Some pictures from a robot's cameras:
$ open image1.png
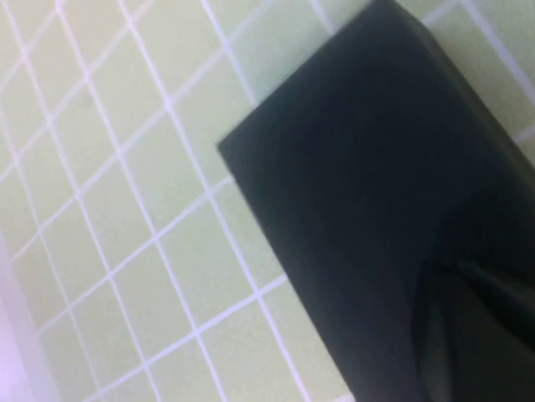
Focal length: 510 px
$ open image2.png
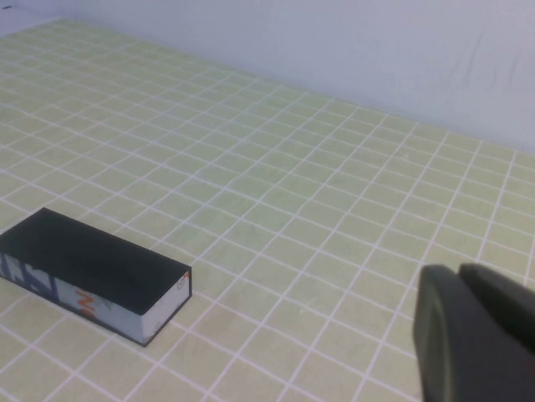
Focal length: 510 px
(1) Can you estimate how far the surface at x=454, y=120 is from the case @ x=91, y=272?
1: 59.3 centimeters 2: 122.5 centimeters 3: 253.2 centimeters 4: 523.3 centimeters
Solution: 1
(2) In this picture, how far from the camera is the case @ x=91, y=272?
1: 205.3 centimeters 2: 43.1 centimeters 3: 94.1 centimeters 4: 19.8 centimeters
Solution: 2
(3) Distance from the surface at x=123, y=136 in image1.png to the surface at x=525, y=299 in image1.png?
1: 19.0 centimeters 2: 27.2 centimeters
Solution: 1
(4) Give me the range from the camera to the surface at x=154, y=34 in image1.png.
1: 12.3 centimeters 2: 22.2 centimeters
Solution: 2
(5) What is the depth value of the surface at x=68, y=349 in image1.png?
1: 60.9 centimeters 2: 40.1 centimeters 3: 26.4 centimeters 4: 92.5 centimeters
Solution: 3
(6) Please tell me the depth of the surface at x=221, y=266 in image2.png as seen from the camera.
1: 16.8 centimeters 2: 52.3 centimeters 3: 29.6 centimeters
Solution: 2
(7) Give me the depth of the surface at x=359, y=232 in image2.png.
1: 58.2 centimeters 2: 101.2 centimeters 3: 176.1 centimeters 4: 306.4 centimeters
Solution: 1
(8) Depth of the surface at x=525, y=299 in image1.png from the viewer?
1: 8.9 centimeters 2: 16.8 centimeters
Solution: 1
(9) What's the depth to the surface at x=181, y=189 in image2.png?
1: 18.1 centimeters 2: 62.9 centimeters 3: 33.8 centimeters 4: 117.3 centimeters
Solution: 2
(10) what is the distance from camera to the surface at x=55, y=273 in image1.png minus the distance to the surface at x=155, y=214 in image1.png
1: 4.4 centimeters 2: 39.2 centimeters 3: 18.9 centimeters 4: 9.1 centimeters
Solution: 1
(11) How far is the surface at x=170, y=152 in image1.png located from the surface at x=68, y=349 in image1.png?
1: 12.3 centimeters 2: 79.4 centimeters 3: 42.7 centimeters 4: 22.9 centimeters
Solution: 1
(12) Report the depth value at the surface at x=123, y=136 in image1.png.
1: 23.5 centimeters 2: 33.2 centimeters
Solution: 1
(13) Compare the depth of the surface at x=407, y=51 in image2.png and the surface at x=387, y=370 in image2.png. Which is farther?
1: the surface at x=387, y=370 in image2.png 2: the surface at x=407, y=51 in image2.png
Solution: 2
